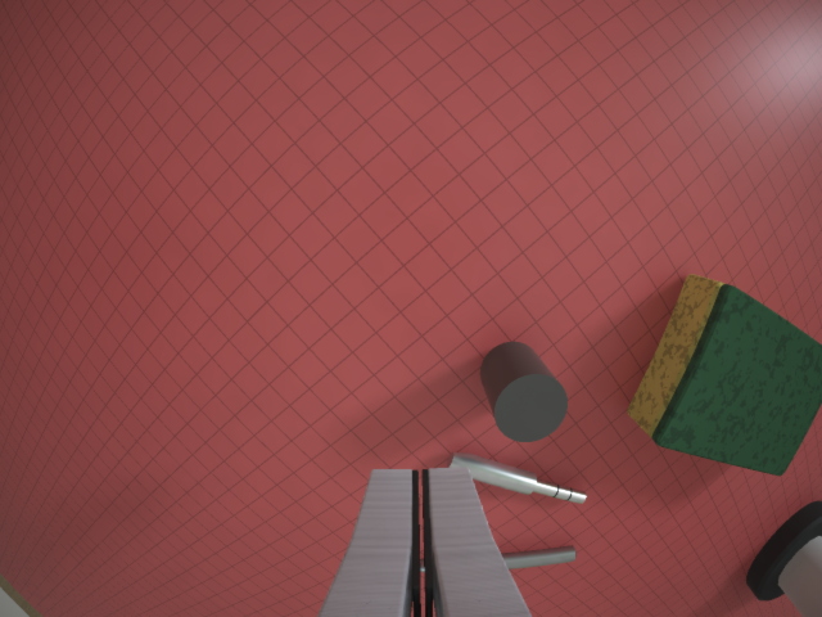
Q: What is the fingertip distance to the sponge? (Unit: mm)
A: 129
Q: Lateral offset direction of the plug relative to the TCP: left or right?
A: right
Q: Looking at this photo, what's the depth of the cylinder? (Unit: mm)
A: 126
